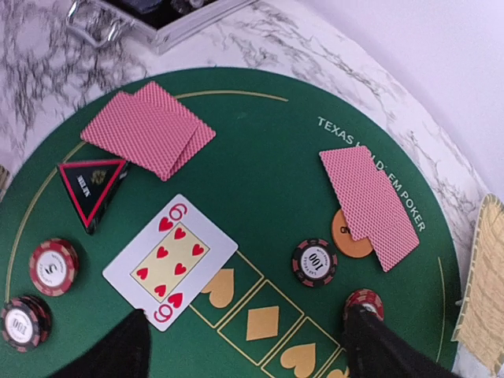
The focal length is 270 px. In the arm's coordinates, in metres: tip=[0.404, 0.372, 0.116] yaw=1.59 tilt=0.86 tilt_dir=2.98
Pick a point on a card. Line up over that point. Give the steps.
Card: at (181, 250)
Spot straight below the gripper: (219, 308)
Gap right in the image: about -0.028 m
Gap up in the image: about 0.044 m
Image right, in the arm's axes = (cos(yaw), sin(yaw)) = (cos(1.59), sin(1.59)) = (-0.019, 1.000)
Image up, in the arm's axes = (-sin(yaw), cos(yaw)) = (-1.000, -0.019)
Move = gap right * image right + gap up * image up = -0.028 * (-0.019, 1.000) + 0.044 * (-1.000, -0.019) = (-0.043, -0.029) m
New position = tip + move = (0.404, 0.372) + (-0.043, -0.029) = (0.361, 0.343) m
Distance to move = sqrt((-0.043)^2 + (-0.029)^2) = 0.052 m
Lined up to begin with (within 0.02 m)? 0.052 >= 0.02, so no
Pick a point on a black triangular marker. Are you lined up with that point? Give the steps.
Black triangular marker: at (91, 183)
Spot straight below the gripper: (219, 308)
Gap right in the image: about -0.103 m
Gap up in the image: about 0.088 m
Image right, in the arm's axes = (cos(yaw), sin(yaw)) = (cos(1.59), sin(1.59)) = (-0.019, 1.000)
Image up, in the arm's axes = (-sin(yaw), cos(yaw)) = (-1.000, -0.019)
Move = gap right * image right + gap up * image up = -0.103 * (-0.019, 1.000) + 0.088 * (-1.000, -0.019) = (-0.086, -0.105) m
New position = tip + move = (0.404, 0.372) + (-0.086, -0.105) = (0.318, 0.267) m
Distance to move = sqrt((-0.086)^2 + (-0.105)^2) = 0.136 m
Lined up (within 0.02 m)? 0.136 >= 0.02, so no
